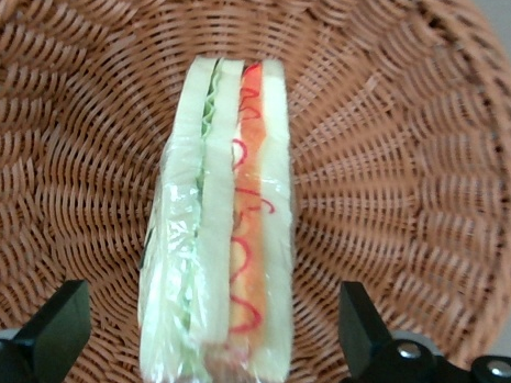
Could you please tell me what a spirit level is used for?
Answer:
A spirit level is used to check whether a surface is perfectly horizontal or vertical.
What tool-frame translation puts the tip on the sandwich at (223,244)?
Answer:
3 mm to the right, 22 mm up, 11 mm back.
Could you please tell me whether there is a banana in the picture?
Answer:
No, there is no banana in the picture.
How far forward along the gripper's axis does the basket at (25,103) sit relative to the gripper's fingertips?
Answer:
72 mm.
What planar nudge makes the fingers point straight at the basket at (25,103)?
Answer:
105 mm to the left, 67 mm up.
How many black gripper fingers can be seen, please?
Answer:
Two gripper fingers.
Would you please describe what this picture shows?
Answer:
A plastic-wrapped sandwich with pale bread, a green filling and an orange filling with red squiggles lies in a brown wicker basket, with two black gripper fingers at the bottom edge.
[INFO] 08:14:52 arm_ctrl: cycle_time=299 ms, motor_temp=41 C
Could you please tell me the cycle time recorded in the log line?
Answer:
299 ms
